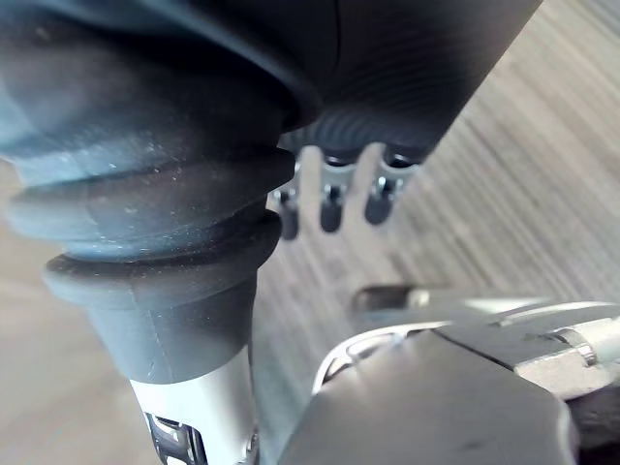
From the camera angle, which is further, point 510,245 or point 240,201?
point 510,245

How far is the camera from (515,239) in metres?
0.500

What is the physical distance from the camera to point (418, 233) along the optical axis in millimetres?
544

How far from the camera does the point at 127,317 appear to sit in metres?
0.070

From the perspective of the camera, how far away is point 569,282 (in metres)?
0.468

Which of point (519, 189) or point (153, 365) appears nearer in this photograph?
point (153, 365)

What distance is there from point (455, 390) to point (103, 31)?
125mm

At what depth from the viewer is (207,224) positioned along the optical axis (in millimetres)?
63

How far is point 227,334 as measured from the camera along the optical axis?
8.1 centimetres

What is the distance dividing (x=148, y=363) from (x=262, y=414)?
0.569 metres

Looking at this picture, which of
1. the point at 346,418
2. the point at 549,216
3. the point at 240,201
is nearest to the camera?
the point at 240,201

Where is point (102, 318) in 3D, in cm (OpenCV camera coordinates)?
(-4.9, 1.8, 7.1)

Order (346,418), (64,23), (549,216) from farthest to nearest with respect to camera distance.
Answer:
1. (549,216)
2. (346,418)
3. (64,23)

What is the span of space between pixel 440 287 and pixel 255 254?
0.517 metres

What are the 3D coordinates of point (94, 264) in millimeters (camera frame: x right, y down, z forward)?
(-46, 4, 65)

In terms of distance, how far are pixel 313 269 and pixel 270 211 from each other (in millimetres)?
514

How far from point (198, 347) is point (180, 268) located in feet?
0.089

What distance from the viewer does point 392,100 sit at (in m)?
0.077

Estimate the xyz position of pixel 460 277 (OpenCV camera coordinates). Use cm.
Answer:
(27.5, 5.7, 51.1)

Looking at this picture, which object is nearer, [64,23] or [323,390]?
[64,23]

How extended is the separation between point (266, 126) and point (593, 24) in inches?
32.62

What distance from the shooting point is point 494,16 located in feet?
0.222

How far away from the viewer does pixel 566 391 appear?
3.91 inches
